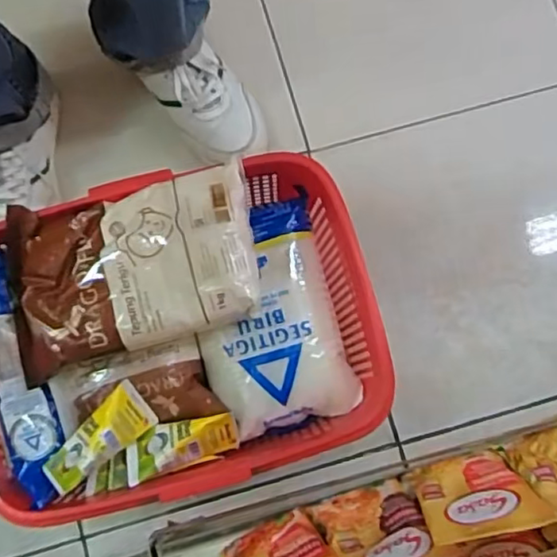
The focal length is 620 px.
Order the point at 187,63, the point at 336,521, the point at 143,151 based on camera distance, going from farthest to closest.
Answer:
the point at 143,151
the point at 187,63
the point at 336,521

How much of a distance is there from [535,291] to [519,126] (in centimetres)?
24.6

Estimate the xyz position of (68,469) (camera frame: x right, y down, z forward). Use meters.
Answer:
(-0.186, 0.169, 0.543)

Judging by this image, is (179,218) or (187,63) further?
(187,63)

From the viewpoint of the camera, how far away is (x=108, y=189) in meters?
0.594

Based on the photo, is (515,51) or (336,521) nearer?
(336,521)

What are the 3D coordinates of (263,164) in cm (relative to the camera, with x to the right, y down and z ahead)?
(-1.5, -11.2, 60.8)

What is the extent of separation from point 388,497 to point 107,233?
35.8 cm

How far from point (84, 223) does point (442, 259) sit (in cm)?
45.5

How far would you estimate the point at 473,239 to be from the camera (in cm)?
81.4

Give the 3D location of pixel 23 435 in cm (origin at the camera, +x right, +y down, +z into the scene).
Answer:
(-23.7, 14.6, 57.1)

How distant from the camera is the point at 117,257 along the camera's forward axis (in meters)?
0.564

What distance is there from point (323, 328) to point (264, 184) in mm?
162

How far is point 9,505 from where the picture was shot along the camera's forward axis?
21.31 inches

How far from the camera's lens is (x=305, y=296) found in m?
0.614

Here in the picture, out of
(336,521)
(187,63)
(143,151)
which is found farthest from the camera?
(143,151)

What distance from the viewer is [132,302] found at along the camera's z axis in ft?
1.832

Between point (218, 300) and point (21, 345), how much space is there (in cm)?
19.4

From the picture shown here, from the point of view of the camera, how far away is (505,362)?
0.754 meters

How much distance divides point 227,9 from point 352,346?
22.15 inches

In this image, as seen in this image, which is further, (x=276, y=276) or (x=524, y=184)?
(x=524, y=184)

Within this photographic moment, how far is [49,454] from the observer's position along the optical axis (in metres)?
0.571

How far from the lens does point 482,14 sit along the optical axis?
0.927 metres
